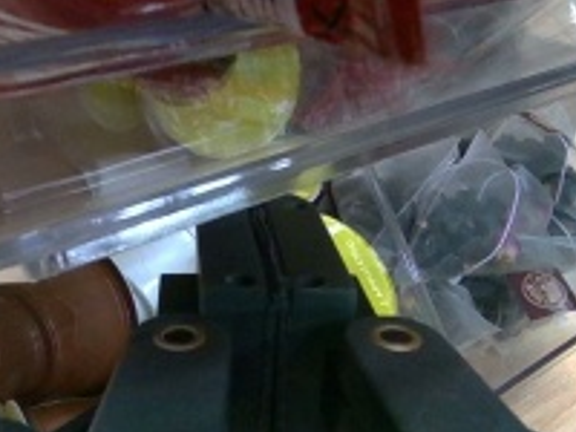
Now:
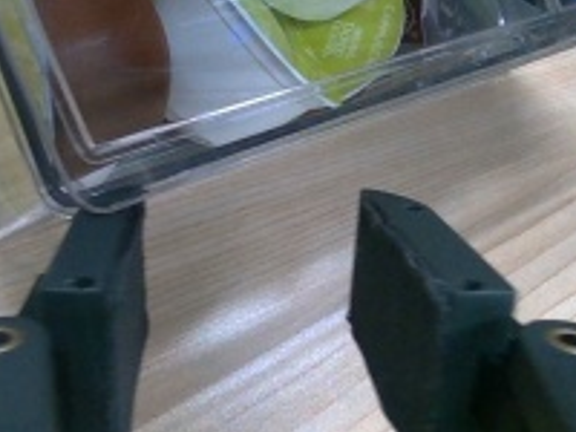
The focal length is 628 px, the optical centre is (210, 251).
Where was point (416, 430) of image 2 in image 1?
on the gripper
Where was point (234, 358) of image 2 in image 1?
out of view
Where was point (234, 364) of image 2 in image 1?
out of view
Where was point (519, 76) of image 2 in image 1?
hidden
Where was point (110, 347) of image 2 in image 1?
on the gripper
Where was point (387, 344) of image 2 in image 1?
on the gripper
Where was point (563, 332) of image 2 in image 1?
on the gripper
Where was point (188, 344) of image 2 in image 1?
out of view
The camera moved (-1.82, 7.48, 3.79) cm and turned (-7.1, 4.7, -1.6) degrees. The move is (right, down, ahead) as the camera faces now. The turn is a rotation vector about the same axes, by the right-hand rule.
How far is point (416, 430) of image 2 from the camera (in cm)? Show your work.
Match in image 1: it moves with the camera, so can't triangulate
Depth by eye: about 8.6 cm
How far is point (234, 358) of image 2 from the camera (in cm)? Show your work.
Match in image 1: out of view, so can't triangulate
Depth by eye: about 17.9 cm
